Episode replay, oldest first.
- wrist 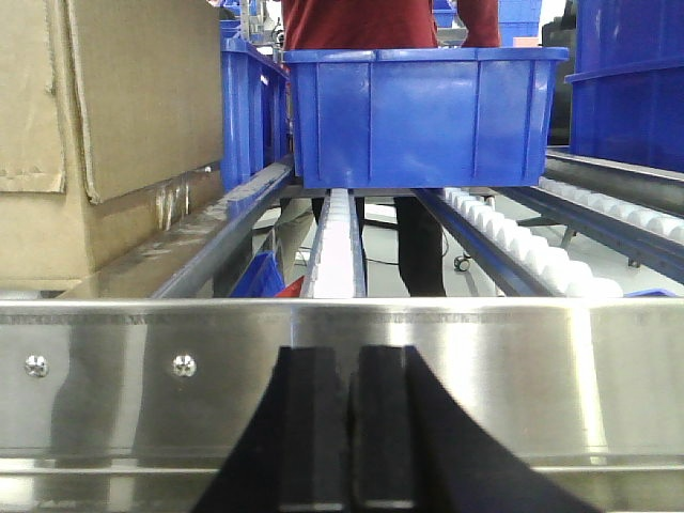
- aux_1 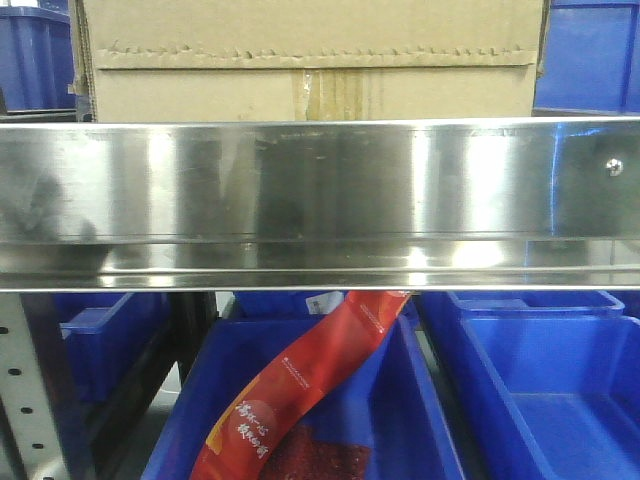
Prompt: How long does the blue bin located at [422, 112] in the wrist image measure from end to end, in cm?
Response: 34.2 cm.

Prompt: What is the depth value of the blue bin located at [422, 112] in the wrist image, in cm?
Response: 70.6 cm.

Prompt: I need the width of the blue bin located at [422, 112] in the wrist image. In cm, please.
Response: 18.0 cm.

